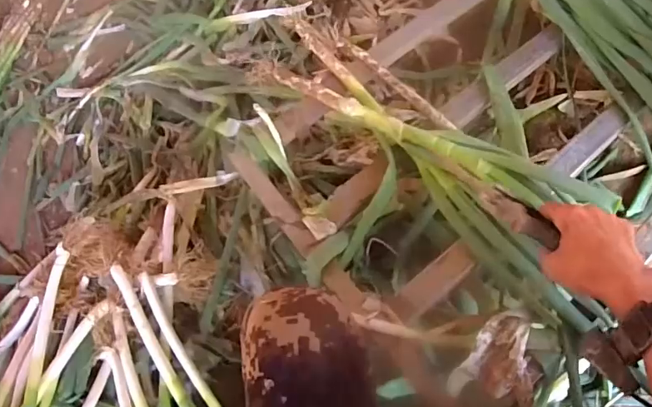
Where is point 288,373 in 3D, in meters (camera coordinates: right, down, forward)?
(-0.039, 0.156, 0.456)

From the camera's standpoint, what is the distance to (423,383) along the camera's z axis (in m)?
0.583

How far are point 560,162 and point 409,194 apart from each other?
0.343 meters

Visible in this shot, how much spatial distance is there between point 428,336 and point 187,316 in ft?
1.979

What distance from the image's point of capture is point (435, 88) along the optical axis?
112.8 cm

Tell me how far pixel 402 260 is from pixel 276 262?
26.1 centimetres

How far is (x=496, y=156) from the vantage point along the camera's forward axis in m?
0.630

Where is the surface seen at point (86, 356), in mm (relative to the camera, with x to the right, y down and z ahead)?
(-443, 265, 821)

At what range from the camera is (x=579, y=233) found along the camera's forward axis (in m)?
0.425

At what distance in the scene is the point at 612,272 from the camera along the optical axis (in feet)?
1.261

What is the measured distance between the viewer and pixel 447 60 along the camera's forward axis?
117.3 centimetres

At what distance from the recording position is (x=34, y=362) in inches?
29.90

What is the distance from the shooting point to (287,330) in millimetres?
472

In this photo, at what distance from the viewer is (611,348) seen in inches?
14.73

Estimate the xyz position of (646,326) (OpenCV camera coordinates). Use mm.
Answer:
(251, 101, 341)
